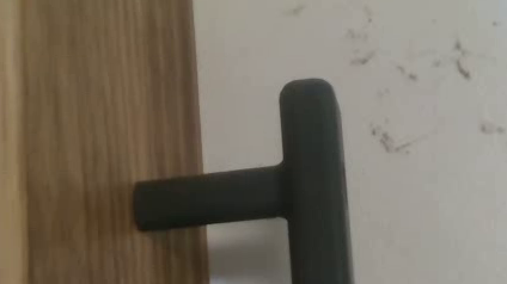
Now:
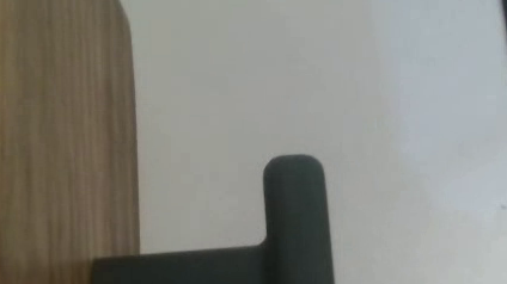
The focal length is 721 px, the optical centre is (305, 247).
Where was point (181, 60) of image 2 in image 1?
out of view
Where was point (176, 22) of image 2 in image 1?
out of view
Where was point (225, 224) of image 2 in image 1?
out of view
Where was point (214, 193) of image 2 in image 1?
out of view
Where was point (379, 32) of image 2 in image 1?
out of view
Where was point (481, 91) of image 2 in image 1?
out of view
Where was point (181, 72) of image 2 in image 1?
out of view
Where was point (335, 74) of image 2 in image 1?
out of view
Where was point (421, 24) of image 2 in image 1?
out of view
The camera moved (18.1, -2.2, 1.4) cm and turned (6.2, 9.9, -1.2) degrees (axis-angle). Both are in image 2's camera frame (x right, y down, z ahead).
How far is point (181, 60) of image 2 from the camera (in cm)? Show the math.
Same point in image 1: out of view, so can't triangulate
Depth ~ 25.3 cm
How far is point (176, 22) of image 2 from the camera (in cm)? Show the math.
Same point in image 1: out of view, so can't triangulate
Depth ~ 25.6 cm
